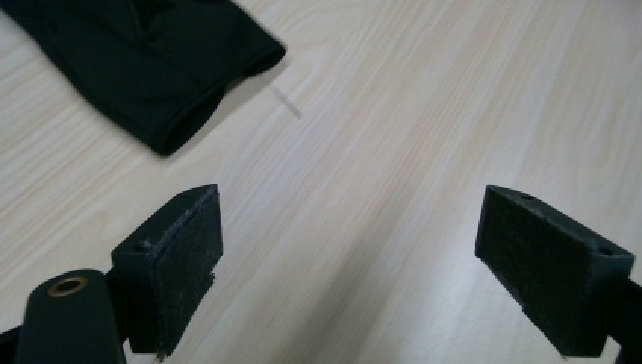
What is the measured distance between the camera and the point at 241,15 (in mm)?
187

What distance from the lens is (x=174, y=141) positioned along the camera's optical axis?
6.23 inches

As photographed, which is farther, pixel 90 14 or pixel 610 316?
pixel 90 14

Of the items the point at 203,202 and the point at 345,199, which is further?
the point at 345,199

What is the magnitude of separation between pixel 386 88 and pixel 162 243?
15.5 centimetres

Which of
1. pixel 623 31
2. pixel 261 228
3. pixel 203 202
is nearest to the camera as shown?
pixel 203 202

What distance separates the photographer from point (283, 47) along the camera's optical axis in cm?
18.3

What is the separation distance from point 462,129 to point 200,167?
13.8 centimetres

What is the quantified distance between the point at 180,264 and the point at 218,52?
0.443ft

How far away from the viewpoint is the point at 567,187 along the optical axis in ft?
0.553

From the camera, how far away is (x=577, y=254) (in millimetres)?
63

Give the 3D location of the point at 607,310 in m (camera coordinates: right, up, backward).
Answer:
(0.054, -0.024, -0.062)

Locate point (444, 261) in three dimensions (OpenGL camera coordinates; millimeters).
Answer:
(55, -36, -148)

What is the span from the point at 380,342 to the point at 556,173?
12.7 cm

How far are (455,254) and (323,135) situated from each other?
85 millimetres

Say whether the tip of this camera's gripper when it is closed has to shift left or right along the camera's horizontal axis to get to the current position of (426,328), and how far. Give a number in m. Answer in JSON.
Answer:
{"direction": "right", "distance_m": 0.034}

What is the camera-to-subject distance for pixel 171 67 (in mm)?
165

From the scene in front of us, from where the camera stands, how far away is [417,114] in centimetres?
18.1

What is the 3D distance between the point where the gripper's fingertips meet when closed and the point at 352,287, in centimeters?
4.6

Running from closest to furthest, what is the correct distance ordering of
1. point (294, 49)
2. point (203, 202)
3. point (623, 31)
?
point (203, 202), point (294, 49), point (623, 31)

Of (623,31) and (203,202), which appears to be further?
(623,31)

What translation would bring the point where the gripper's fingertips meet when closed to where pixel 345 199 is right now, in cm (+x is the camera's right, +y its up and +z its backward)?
(0.2, -0.1, -4.3)

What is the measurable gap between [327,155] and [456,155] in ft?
0.222

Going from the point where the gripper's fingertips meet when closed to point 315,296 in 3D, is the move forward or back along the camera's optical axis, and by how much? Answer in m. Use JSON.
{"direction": "forward", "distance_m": 0.024}

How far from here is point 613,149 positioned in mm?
181

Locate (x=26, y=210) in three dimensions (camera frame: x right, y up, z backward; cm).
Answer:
(-12.9, -1.2, -14.3)

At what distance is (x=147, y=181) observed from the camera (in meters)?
0.152
